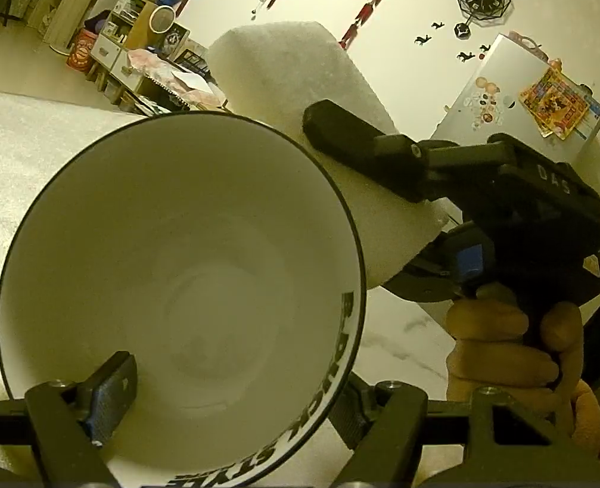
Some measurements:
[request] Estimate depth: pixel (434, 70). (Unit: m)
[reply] Roughly 2.393m.
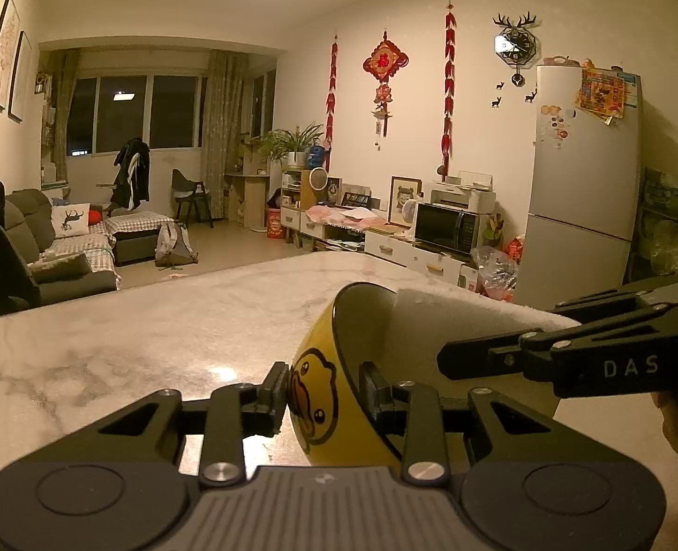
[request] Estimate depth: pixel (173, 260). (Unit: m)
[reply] Roughly 2.710m.
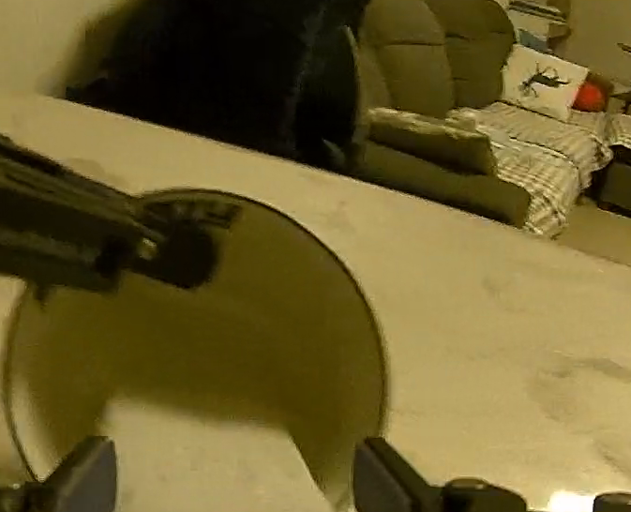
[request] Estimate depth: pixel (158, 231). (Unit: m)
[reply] Roughly 0.207m.
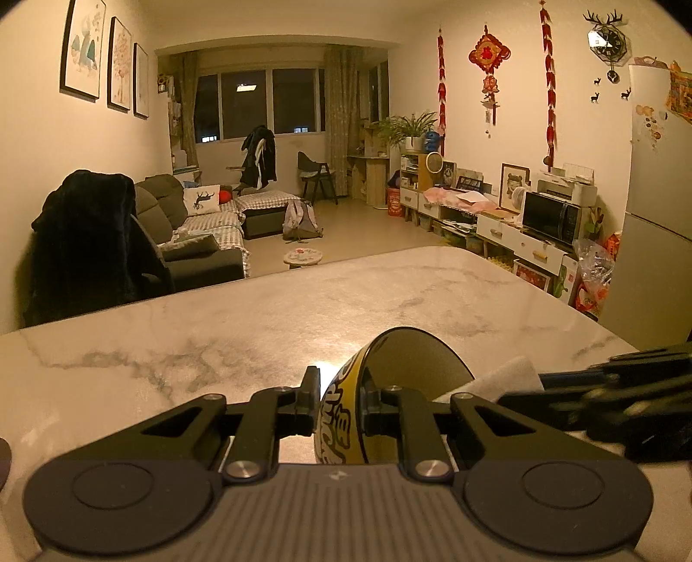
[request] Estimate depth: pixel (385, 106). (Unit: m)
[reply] Roughly 3.682m.
